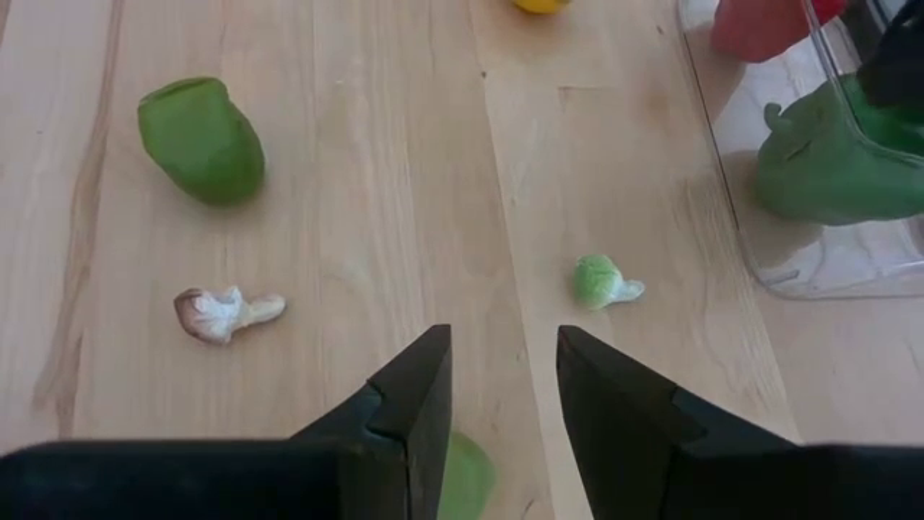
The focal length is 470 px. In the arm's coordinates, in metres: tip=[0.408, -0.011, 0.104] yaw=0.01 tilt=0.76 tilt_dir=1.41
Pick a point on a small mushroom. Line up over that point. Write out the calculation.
Small mushroom: pixel (225, 312)
Spot straight below the gripper: (449, 395)
Gap right in the picture ≈ -0.094 m
Gap up in the picture ≈ 0.026 m
Picture right, in the arm's axes = (cos(yaw), sin(yaw)) = (cos(0.01), sin(0.01)) = (1.000, 0.010)
Picture up, in the arm's axes = (-sin(yaw), cos(yaw)) = (-0.010, 1.000)
Move = gap right × picture right + gap up × picture up = -0.094 × (1.000, 0.010) + 0.026 × (-0.010, 1.000) = (-0.094, 0.025) m
Goal = tip + move = (0.408, -0.011) + (-0.094, 0.025) = (0.314, 0.014) m
Distance to move = √((-0.094)² + 0.025²) = 0.097 m
Lined up already (within 0.02 m)? 0.097 ≥ 0.02, so no
